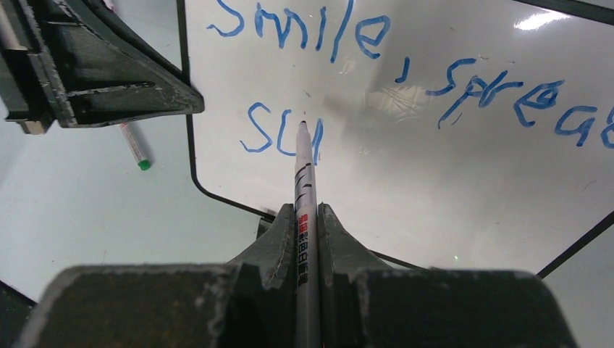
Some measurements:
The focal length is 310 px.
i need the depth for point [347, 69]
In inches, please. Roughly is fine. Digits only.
7

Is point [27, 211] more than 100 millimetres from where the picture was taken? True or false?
True

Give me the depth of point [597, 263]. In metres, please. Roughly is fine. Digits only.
0.28

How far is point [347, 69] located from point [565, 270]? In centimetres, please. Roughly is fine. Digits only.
28

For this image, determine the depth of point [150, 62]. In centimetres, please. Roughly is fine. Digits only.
20

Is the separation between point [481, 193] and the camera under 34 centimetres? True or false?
True

